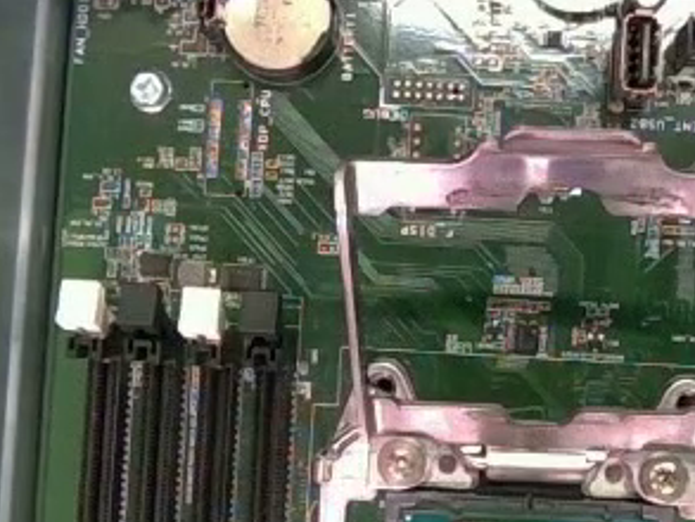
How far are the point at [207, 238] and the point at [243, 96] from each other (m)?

0.027 m

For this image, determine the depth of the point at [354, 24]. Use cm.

17.7 cm

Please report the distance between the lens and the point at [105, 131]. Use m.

0.182 m

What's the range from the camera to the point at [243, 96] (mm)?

179 mm

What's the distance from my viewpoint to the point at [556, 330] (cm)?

16.9 cm

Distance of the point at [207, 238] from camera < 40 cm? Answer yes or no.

yes

